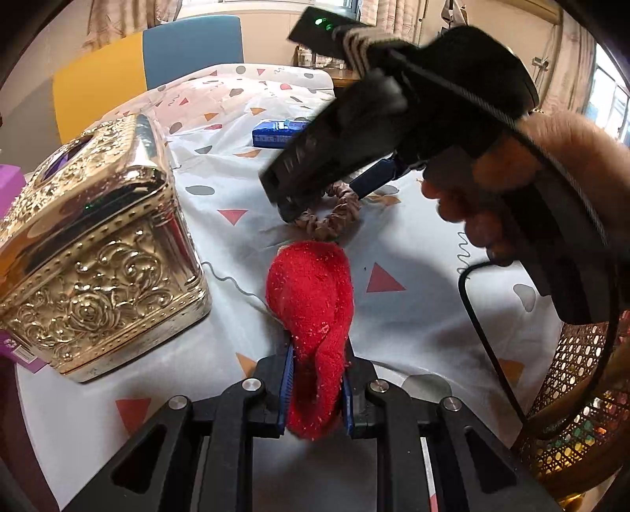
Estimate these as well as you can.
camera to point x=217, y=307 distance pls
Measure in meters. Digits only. 0.14
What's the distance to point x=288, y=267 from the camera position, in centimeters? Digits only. 11
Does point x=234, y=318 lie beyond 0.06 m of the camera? yes
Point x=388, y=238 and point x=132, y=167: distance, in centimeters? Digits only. 18
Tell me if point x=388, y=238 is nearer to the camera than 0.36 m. yes
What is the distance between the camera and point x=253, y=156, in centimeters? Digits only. 27
